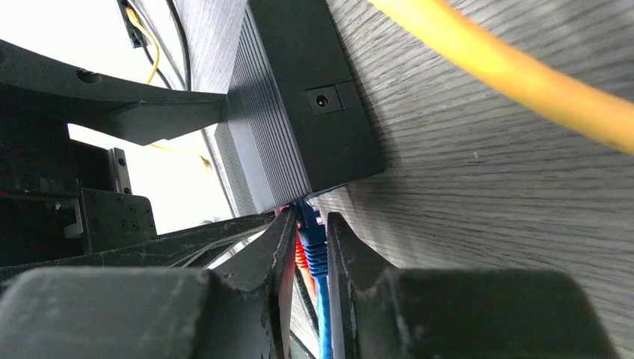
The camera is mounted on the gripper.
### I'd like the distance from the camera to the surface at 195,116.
Somewhere near 19.0 centimetres.

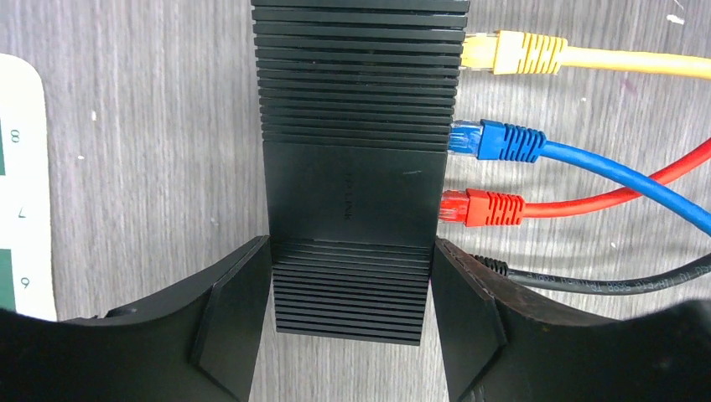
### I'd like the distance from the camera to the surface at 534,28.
Somewhere near 17.0 centimetres.

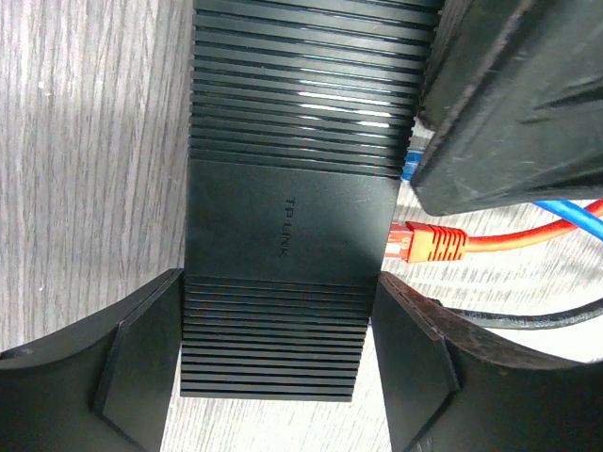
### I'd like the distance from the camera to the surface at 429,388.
Somewhere near 8.4 centimetres.

